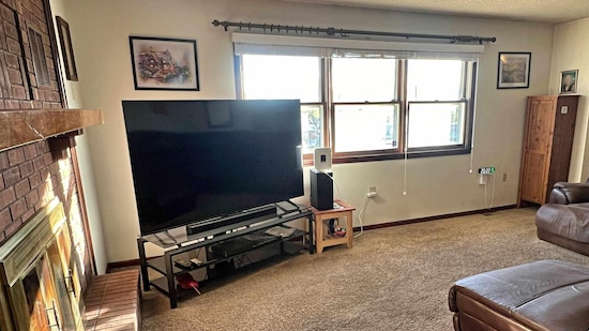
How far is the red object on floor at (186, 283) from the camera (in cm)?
299.2
